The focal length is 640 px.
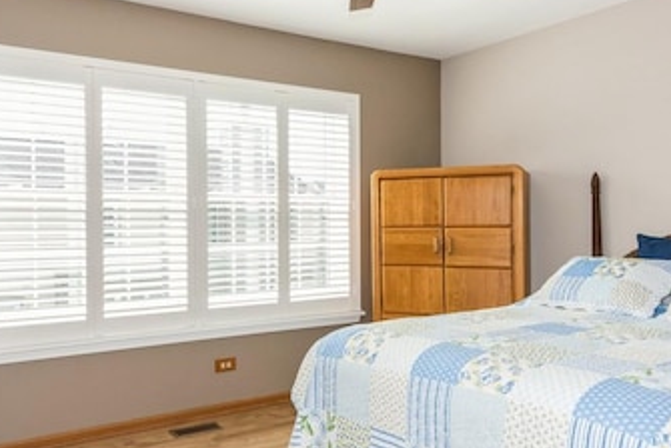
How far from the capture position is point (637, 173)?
4.00 metres

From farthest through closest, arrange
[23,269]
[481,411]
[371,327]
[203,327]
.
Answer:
[203,327] → [23,269] → [371,327] → [481,411]

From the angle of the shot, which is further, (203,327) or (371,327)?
(203,327)

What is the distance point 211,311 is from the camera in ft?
13.7

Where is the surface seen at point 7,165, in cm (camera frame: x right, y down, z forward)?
(-178, -32, 346)

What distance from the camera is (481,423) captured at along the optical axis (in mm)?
2003

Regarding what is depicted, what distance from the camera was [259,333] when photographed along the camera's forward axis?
14.4ft

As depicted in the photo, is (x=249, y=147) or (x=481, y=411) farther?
(x=249, y=147)

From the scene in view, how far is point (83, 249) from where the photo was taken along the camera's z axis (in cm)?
369

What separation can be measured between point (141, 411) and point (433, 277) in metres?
2.08

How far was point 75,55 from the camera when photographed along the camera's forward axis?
368 cm

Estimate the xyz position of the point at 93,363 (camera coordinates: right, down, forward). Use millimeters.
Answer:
(-1425, 819, 3736)

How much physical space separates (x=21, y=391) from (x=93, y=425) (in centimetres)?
46

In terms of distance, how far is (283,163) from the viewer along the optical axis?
4.52 metres

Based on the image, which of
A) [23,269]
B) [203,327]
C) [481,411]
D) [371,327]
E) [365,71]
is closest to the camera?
[481,411]

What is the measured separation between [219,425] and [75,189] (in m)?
1.68

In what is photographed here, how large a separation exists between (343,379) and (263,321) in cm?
190

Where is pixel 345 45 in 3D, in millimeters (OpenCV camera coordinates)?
(70, -1335, 4844)

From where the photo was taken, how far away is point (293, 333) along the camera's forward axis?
15.0 ft

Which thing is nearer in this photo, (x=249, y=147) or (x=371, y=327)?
(x=371, y=327)

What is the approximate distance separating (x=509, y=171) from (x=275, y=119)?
162 cm

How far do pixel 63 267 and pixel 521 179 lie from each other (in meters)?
2.84
